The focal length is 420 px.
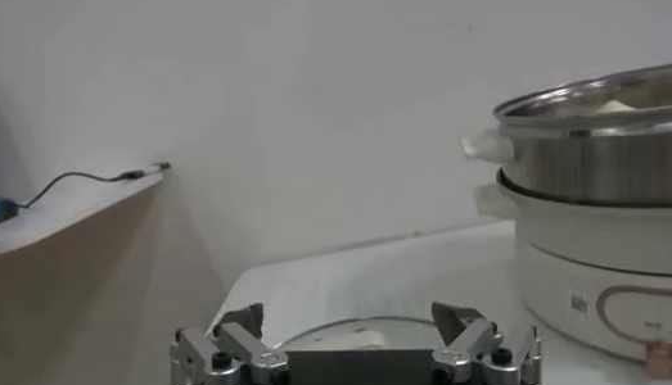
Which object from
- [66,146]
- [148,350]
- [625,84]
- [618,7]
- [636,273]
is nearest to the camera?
[636,273]

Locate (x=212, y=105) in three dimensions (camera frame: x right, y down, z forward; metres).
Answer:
(-0.210, -0.146, 0.718)

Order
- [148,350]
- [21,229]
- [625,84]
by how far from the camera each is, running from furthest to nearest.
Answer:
[148,350] > [625,84] > [21,229]

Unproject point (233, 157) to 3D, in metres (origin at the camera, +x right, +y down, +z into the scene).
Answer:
(-0.180, -0.061, 0.737)

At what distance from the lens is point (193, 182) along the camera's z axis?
0.752 metres

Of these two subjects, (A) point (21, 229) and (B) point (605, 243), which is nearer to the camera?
(B) point (605, 243)

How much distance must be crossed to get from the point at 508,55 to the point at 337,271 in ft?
1.413

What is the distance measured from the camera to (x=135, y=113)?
73.0cm

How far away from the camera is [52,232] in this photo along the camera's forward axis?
472 millimetres

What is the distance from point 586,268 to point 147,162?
68.6cm

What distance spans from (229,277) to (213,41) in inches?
16.52

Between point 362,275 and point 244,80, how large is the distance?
372mm

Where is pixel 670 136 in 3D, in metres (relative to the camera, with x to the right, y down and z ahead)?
(0.225, -0.037, 0.289)

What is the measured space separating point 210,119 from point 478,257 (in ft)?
1.606

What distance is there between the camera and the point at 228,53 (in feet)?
2.288

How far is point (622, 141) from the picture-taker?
12.03 inches

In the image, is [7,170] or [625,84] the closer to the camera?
[625,84]

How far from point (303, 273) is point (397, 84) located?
1.126ft

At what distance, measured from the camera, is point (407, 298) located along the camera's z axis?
1.803 feet

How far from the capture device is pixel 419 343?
44.3cm

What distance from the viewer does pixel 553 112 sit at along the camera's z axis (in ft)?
1.725

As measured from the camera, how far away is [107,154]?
0.751 m

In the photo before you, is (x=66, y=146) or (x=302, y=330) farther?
(x=66, y=146)
